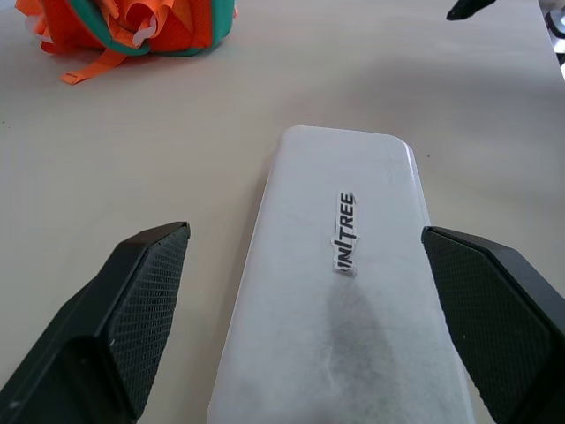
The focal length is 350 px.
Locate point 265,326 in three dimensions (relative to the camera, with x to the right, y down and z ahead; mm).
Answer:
(-6, 37, 114)

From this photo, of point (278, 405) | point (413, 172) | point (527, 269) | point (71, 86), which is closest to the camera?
point (527, 269)

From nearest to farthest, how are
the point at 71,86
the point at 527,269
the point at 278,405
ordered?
1. the point at 527,269
2. the point at 278,405
3. the point at 71,86

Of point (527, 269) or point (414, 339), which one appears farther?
point (414, 339)

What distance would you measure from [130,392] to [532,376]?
72 mm

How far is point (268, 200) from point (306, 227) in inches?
0.93

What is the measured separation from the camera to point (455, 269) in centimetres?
8.5

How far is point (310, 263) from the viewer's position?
5.11 inches

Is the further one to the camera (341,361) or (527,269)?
(341,361)

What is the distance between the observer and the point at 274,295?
0.121m

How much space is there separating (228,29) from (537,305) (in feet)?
1.096

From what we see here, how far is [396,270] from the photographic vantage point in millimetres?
127

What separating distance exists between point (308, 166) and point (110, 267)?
11.8 centimetres

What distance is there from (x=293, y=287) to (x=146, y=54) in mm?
313

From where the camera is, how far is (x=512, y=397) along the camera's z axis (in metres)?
0.064

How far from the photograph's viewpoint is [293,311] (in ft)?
0.382

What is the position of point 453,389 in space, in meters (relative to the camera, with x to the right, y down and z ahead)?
(0.049, 0.051, 0.099)

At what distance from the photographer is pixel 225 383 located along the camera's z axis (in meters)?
0.103

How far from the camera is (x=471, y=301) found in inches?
3.06

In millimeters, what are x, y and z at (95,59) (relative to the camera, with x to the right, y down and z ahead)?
(-176, -145, 323)

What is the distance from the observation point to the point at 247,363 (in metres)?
0.106

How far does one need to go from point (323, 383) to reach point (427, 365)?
3.2cm
